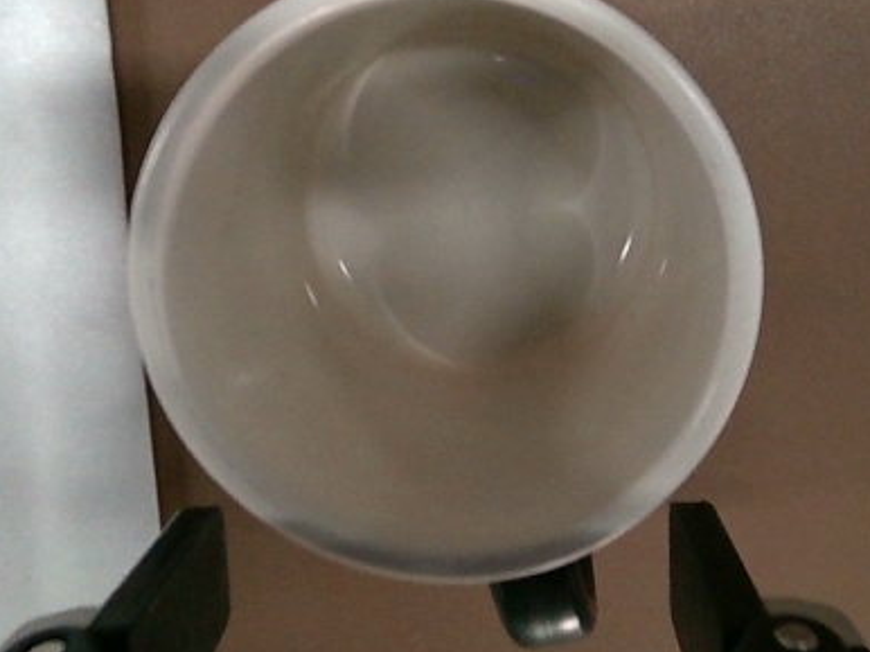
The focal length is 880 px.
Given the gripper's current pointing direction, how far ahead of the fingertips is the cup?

5.4 centimetres

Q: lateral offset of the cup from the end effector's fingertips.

0.3 centimetres to the left

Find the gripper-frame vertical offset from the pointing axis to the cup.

4.7 centimetres up

